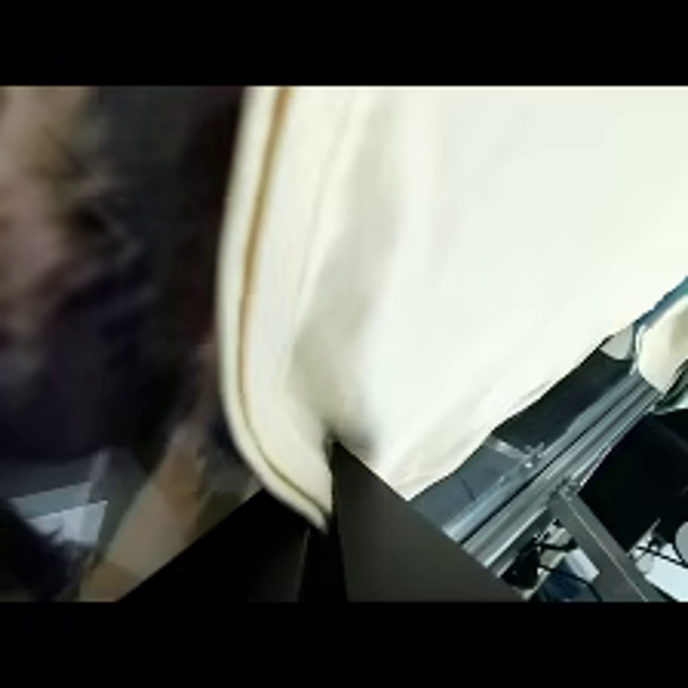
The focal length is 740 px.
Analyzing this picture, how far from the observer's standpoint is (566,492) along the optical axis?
22.76 inches

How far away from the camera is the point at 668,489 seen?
2.226 feet

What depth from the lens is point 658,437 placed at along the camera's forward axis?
697mm

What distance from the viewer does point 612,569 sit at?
21.69 inches

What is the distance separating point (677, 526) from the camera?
2.209 ft

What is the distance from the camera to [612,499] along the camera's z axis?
27.62 inches
